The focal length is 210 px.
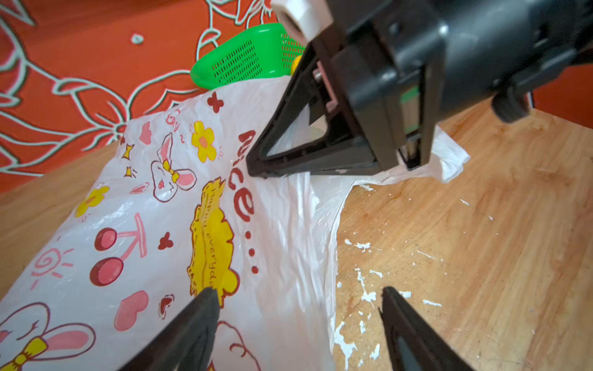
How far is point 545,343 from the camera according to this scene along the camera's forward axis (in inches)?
7.86

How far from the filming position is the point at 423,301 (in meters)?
0.227

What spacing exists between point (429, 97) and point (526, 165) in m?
0.393

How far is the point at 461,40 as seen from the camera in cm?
7.6

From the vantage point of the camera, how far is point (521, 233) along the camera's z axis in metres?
0.263

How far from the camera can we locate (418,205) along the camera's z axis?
0.970 feet

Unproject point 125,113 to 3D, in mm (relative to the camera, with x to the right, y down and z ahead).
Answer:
(-365, -130, 432)

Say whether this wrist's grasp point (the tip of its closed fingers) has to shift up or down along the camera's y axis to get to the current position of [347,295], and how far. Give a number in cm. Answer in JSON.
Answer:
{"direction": "down", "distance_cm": 7.3}

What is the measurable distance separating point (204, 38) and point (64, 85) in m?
0.260

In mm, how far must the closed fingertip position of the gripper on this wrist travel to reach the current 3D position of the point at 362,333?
167

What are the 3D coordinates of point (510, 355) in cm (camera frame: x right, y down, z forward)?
(19.9, 15.6, 19.6)

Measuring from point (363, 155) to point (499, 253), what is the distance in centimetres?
27.3

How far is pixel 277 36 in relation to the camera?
0.488 m

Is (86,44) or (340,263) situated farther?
(86,44)

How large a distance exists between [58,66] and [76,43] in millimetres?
45

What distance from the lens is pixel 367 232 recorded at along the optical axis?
0.911 feet

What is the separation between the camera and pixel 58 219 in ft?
1.067

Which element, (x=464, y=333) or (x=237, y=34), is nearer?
(x=464, y=333)

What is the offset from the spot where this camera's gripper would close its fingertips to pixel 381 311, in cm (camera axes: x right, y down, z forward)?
(8.8, 8.3, 12.9)

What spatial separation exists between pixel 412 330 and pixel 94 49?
1.809ft

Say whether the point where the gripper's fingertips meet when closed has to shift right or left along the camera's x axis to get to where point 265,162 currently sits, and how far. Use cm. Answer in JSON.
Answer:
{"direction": "left", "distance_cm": 2.2}

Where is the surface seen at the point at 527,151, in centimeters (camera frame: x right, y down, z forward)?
(37.5, -4.2, 34.1)

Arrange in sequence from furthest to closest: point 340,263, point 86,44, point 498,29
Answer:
point 86,44
point 340,263
point 498,29

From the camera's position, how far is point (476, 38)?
7.5cm

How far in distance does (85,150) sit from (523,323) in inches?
28.35

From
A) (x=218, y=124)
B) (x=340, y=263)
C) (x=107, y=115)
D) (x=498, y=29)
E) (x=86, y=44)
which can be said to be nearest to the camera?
(x=498, y=29)

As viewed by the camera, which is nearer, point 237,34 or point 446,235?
point 446,235
